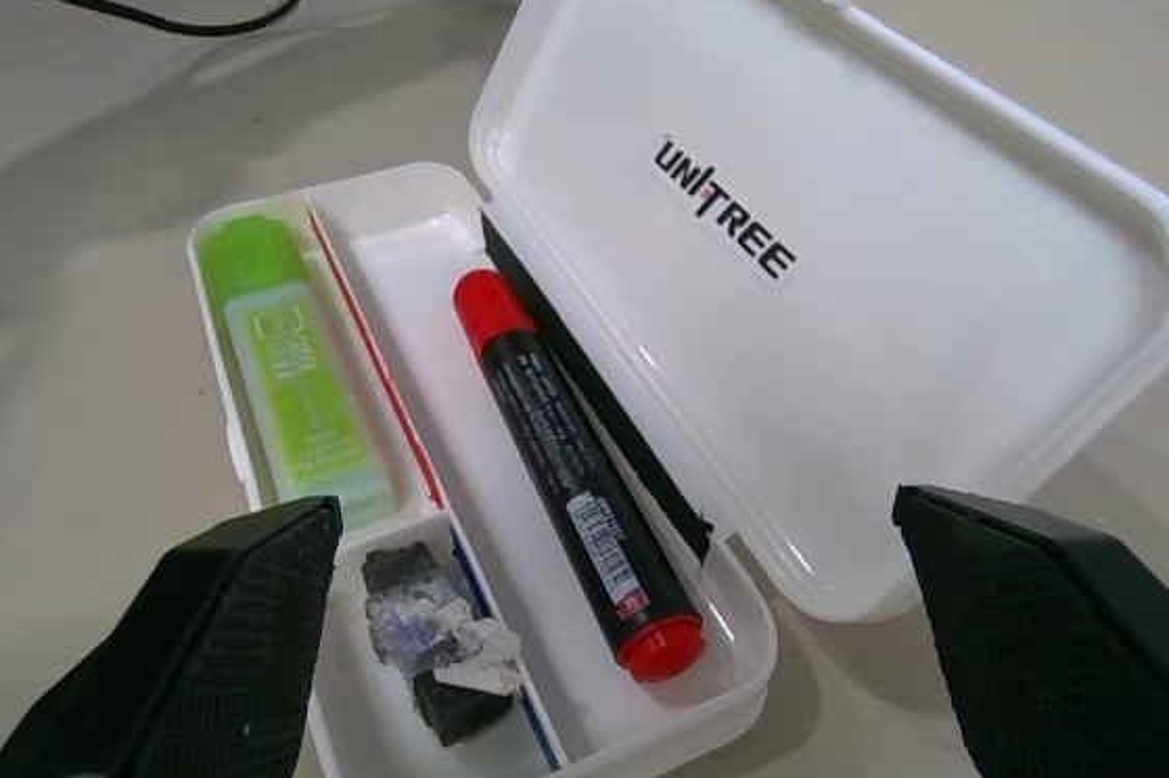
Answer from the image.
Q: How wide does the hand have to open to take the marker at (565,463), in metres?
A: I'd estimate 0.018 metres.
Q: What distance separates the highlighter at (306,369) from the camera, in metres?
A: Around 0.216 metres.
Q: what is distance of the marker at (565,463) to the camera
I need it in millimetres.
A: Roughly 190 millimetres.
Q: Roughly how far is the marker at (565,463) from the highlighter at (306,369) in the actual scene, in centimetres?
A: I get 7.6 centimetres.
